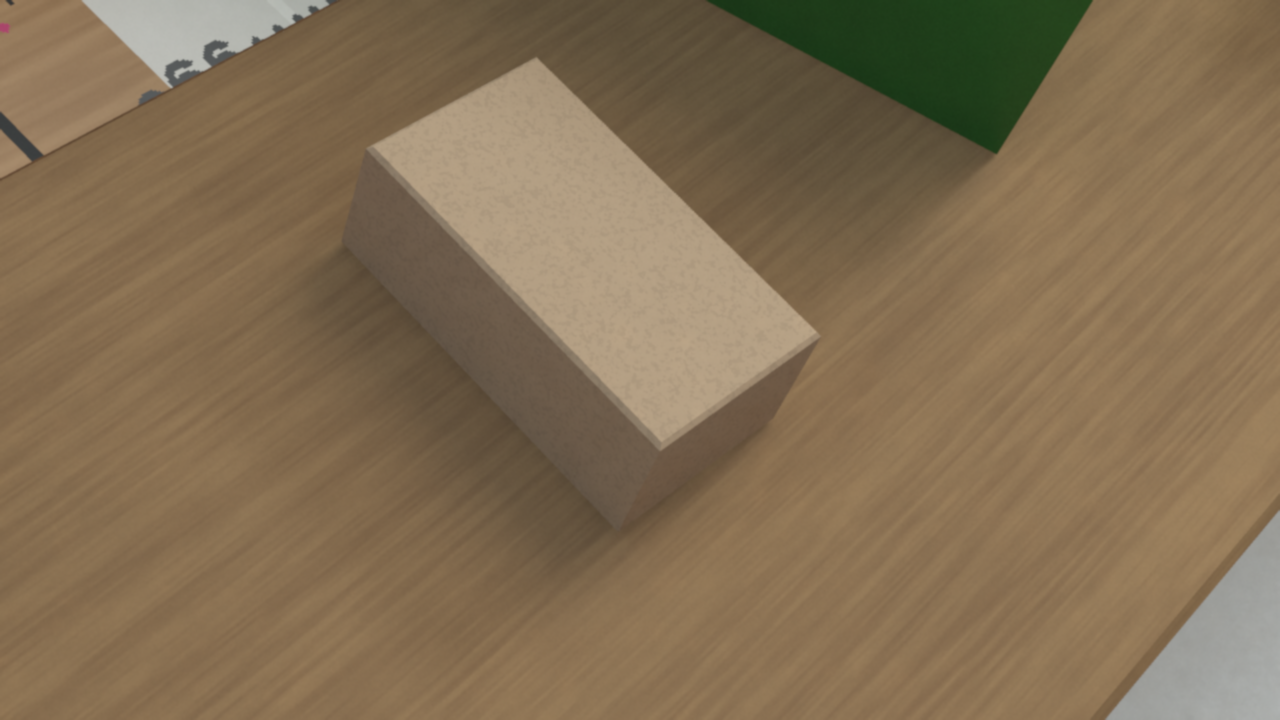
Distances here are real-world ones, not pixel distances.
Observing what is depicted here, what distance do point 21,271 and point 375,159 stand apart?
0.193 feet

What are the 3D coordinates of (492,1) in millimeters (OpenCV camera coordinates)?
(-28, -67, 407)

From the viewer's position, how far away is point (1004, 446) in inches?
14.92

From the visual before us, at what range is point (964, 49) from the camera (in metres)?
0.404

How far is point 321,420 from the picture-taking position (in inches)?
13.54

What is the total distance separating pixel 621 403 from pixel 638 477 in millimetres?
13

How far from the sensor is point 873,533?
361 millimetres

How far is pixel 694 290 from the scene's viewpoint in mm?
346

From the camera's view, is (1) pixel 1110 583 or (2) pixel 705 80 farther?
(2) pixel 705 80

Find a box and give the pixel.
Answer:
(575, 288)

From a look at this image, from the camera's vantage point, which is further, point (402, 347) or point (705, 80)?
point (705, 80)

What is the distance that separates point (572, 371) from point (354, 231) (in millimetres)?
51

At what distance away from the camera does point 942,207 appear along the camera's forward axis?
1.338 feet

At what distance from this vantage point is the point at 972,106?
1.355ft

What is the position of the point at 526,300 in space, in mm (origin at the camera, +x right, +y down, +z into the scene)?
(-18, -9, 335)

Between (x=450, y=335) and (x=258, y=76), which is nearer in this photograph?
(x=450, y=335)

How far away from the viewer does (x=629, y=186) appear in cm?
35.4

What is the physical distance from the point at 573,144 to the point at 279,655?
0.097 meters
